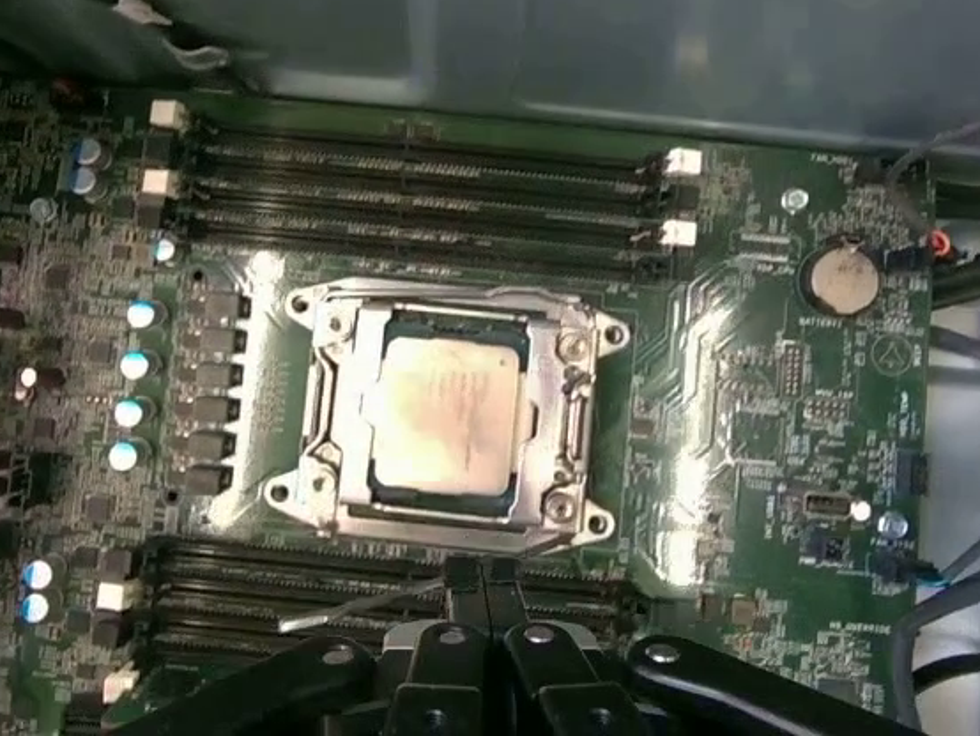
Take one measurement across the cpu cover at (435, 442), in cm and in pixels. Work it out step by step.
Actual size ≈ 7.6 cm
Edge pixels: (427, 545), (449, 286)
Size in the image = √((449 − 427)² + (545 − 286)²) = 260 px
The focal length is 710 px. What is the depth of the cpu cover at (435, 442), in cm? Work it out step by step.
Depth = focal length × actual size ÷ size in the image = 710 × 7.6 ÷ 260 = 20.8 cm
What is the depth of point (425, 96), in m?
0.209
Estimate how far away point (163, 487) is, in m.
0.207
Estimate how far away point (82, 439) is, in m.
0.207
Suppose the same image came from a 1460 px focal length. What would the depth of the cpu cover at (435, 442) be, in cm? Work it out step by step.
Depth = focal length × actual size ÷ size in the image = 1460 × 7.6 ÷ 260 = 42.7 cm
